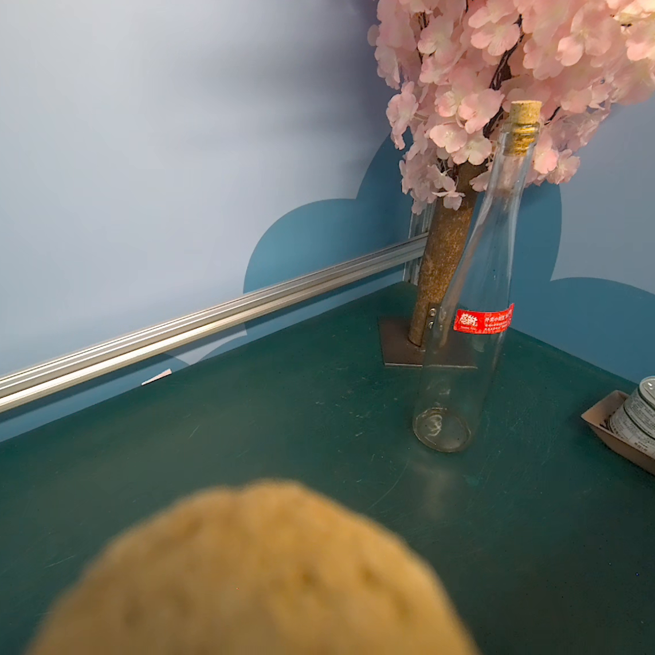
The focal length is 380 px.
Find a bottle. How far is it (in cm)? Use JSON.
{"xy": [471, 324], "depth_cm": 37.8}
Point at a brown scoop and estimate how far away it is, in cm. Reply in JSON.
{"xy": [597, 415], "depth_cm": 48.6}
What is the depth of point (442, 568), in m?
0.356
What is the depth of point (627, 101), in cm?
32.5
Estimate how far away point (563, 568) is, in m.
0.354
